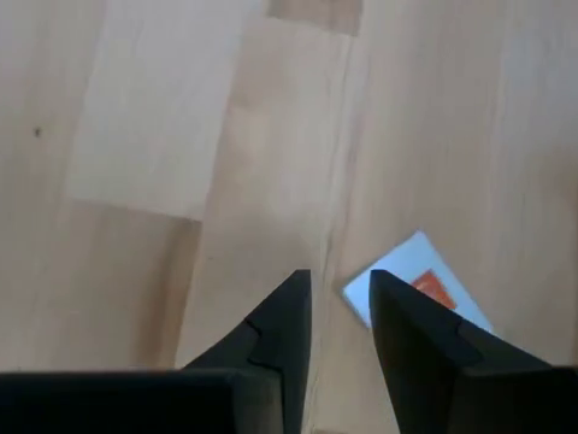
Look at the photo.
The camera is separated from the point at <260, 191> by 12.6 centimeters.
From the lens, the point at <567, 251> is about 12.5 centimeters away.
